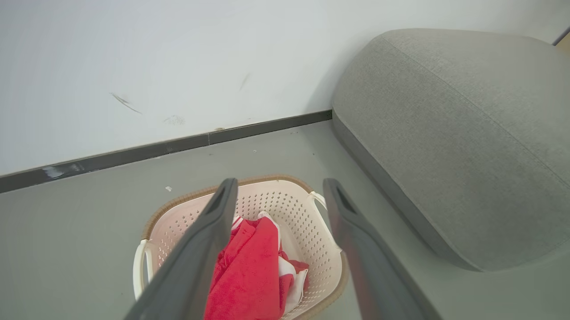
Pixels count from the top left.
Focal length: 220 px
Q: Please tell me the depth of pixel [514, 91] as seen from the camera.
A: 361 mm
Q: What's the distance between the basket at [289, 209] and the clothing at [250, 275]?
A: 166 mm
Q: Between pixel [177, 88] and pixel [228, 14], how far is it?
A: 183 mm
